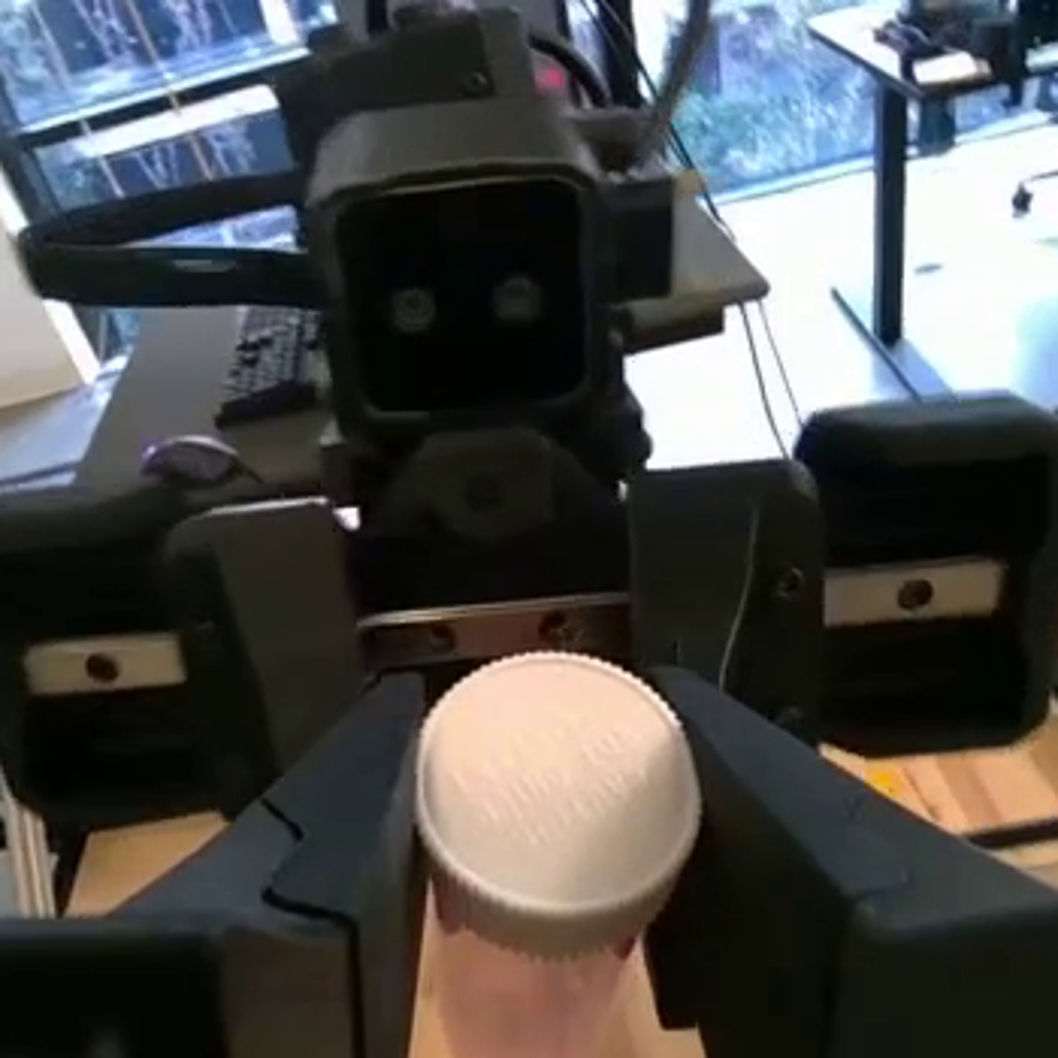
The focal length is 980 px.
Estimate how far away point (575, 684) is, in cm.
9.2
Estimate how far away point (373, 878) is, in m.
0.066
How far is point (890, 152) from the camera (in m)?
2.319
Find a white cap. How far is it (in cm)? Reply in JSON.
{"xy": [554, 760], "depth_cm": 8.7}
